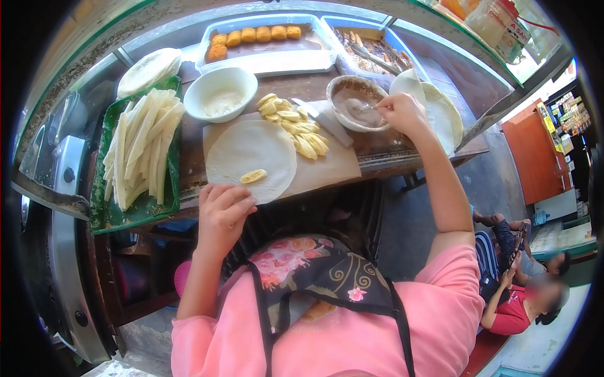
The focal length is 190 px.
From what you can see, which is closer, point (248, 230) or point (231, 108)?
point (231, 108)

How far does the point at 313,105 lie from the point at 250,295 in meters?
0.389

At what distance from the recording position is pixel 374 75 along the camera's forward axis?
0.423 metres

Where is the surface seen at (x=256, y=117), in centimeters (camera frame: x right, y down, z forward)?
(-10.7, -15.7, 37.6)

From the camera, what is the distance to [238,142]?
352mm

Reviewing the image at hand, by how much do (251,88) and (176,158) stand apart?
0.680 feet

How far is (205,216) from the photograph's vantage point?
9.98 inches

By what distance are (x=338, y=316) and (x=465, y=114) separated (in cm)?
96.1

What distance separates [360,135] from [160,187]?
0.427 meters

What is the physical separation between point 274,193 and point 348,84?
0.989 feet

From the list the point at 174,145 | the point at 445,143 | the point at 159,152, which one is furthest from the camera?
the point at 445,143

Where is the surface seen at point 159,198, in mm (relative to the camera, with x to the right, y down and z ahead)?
(-276, 11, 282)

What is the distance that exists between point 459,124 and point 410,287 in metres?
0.442

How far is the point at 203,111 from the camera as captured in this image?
352 millimetres

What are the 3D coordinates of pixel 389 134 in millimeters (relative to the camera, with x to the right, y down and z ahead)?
(204, -145, 438)

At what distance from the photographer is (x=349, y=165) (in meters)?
0.379

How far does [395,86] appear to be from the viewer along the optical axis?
364 mm

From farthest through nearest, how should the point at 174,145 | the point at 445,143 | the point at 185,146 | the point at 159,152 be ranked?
the point at 445,143 → the point at 185,146 → the point at 174,145 → the point at 159,152

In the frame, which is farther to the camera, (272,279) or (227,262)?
(227,262)

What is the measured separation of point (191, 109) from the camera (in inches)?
12.74

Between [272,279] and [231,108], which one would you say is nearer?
[272,279]

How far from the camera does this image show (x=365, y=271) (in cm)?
25.9

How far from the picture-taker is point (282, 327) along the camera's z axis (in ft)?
0.629
